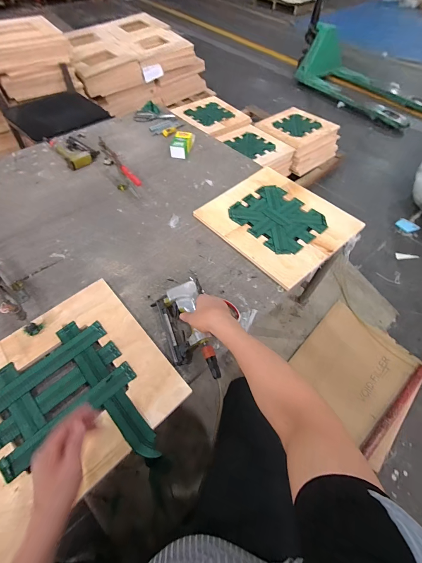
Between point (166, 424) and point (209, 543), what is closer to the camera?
point (209, 543)

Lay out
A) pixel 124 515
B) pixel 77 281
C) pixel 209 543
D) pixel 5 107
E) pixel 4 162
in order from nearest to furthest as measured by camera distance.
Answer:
pixel 209 543
pixel 77 281
pixel 124 515
pixel 4 162
pixel 5 107

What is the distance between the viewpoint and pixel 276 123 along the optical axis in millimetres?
1798

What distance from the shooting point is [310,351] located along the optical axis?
3.799 ft

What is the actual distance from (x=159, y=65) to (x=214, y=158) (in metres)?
1.319

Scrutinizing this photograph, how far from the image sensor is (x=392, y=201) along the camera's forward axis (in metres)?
1.877

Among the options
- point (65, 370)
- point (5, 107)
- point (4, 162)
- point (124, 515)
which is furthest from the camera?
point (5, 107)

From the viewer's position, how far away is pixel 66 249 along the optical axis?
814mm

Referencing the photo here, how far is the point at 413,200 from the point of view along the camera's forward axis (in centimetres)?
174.5

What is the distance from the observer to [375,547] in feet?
0.609

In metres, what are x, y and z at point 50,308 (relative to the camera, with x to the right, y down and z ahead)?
(-0.428, 0.072, 0.697)

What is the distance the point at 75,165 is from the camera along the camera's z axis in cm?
101.7

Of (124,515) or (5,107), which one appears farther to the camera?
(5,107)

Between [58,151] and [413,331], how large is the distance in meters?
1.836

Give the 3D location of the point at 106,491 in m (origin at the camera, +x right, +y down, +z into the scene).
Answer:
(-0.352, 0.707, 0.879)

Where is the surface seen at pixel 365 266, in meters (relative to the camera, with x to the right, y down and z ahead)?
(0.868, -0.085, 1.470)

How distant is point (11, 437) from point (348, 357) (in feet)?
3.805

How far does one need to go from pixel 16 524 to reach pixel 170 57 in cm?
249.7

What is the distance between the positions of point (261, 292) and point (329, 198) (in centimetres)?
169.4

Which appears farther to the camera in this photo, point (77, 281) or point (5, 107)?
point (5, 107)

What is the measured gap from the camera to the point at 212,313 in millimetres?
535

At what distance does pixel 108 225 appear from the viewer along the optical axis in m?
0.883

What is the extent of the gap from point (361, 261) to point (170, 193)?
3.769 ft
